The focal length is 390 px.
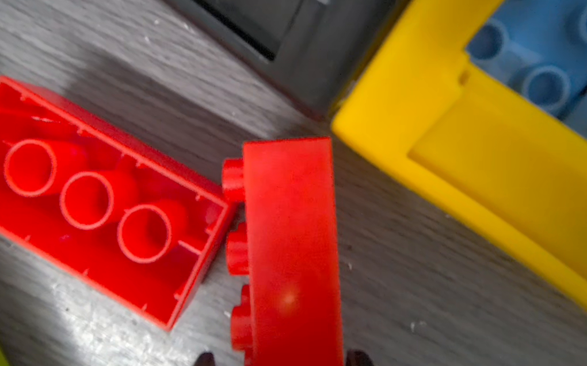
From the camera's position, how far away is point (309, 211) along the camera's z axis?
0.270 feet

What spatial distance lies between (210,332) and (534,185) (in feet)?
0.299

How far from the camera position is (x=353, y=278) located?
0.379ft

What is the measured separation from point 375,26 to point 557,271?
60mm

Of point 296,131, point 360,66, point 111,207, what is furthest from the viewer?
point 296,131

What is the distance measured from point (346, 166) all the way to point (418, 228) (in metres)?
0.027

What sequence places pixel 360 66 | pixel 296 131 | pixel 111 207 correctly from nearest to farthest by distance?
pixel 360 66 < pixel 111 207 < pixel 296 131

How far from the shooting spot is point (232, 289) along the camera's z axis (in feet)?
0.381

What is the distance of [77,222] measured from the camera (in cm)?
9.3

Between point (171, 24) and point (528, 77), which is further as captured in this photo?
point (171, 24)

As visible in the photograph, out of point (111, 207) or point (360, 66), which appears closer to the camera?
point (360, 66)

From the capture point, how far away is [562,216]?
74mm

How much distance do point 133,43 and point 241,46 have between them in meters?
0.051

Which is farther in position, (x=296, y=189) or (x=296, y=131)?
(x=296, y=131)

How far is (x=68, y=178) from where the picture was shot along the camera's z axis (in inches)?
3.83

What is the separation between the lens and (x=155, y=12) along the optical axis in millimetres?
112

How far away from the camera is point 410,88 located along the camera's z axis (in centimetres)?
6.8

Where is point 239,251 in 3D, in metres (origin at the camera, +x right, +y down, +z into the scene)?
(-0.012, 0.014, 0.086)

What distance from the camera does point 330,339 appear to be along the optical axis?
3.30 inches

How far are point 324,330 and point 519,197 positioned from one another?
46 mm

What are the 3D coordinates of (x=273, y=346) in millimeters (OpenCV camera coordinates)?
(-4, 32, 84)

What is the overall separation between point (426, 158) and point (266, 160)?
0.106ft

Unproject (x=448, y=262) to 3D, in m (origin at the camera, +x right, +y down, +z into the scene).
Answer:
(0.045, 0.021, 0.115)
